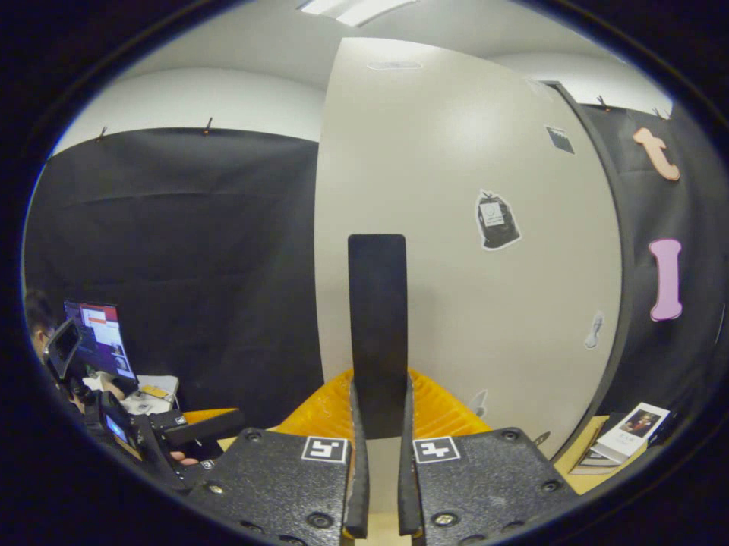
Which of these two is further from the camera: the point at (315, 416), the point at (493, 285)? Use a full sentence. Comparing the point at (315, 416) with the point at (493, 285), the object at greater depth is the point at (493, 285).
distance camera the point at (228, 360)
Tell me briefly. The point at (228, 360) sits 470 millimeters from the camera.
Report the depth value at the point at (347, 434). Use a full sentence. The camera sees the point at (347, 434) at a depth of 74 millimeters.
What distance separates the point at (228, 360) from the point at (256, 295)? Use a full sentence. distance from the point at (228, 360) to the point at (256, 295) is roughly 190 millimeters
